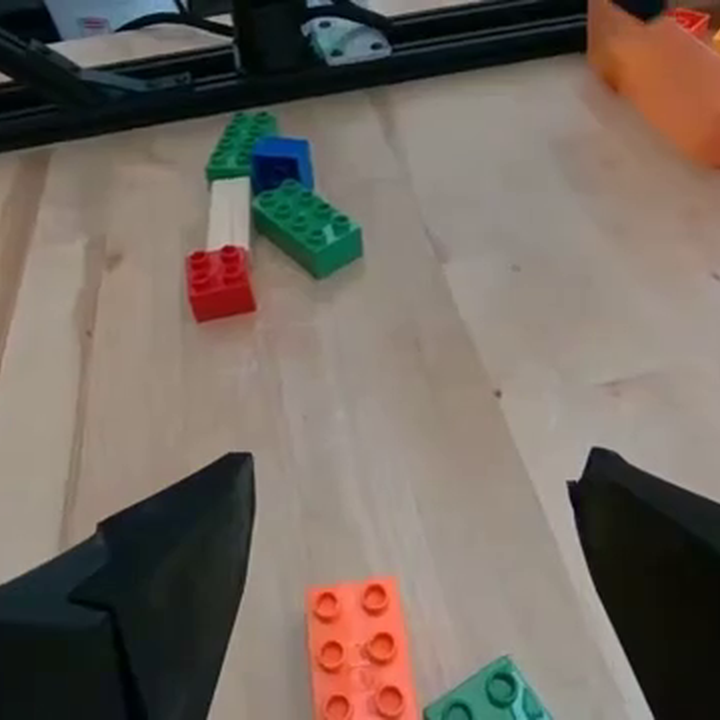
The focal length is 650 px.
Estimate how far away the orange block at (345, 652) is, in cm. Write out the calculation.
Physical size ≈ 3.1 cm
Edges: (311, 656), (408, 647)
Apparent size = √((408 − 311)² + (656 − 647)²) = 97 px
Distance from the camera = focal length × physical size ÷ apparent size = 650 × 3.1 ÷ 97 = 20.8 cm
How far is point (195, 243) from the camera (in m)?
0.381
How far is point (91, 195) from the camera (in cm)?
42.4
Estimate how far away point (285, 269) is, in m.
0.358
